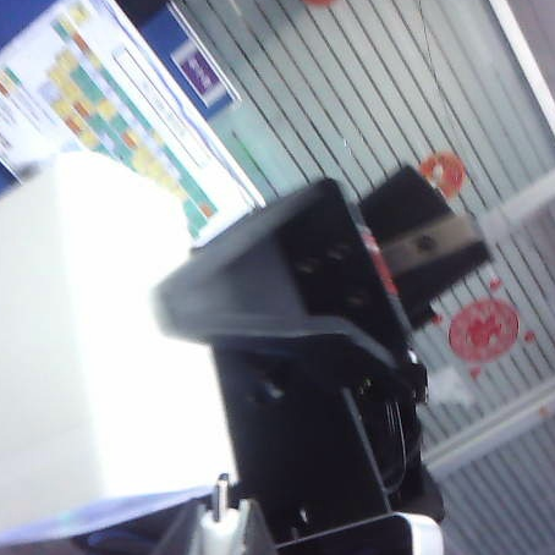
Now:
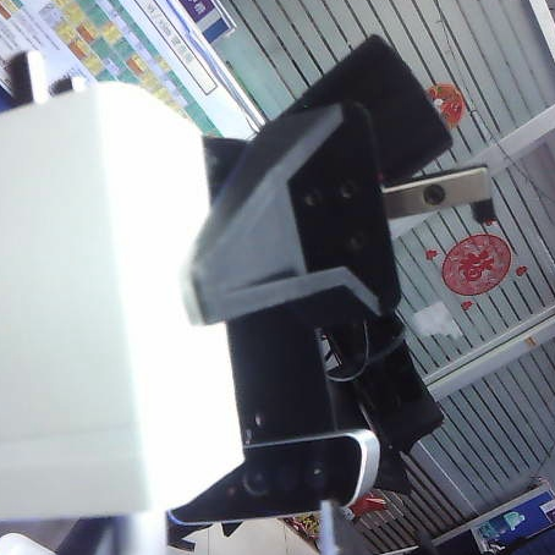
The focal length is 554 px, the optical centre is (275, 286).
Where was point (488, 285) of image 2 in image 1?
[497, 352]
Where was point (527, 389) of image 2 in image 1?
[542, 460]
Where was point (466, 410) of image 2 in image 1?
[480, 483]
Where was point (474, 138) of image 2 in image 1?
[476, 204]
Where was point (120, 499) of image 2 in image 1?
moved
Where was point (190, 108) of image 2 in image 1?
[183, 180]
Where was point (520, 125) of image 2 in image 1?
[521, 192]
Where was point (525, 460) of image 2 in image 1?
[542, 538]
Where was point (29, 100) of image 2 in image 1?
moved
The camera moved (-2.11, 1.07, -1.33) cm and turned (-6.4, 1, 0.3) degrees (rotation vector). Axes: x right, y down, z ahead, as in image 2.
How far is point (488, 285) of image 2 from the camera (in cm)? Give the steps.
Match in image 1: (497, 352)
Lens distortion: small
Without the rotation = (497, 352) rotated by (6.4, -1, -0.3) degrees = (485, 288)
Disparity in x = 485 - 488 = -3 px, too small to triangulate
Depth by eye: about 245.9 cm
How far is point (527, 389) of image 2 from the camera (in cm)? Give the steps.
Match in image 1: (542, 460)
Lens distortion: small
Without the rotation = (542, 460) rotated by (6.4, -1, -0.3) degrees = (524, 392)
Disparity in x = 524 - 527 = -3 px, too small to triangulate
Depth by eye: about 277.5 cm
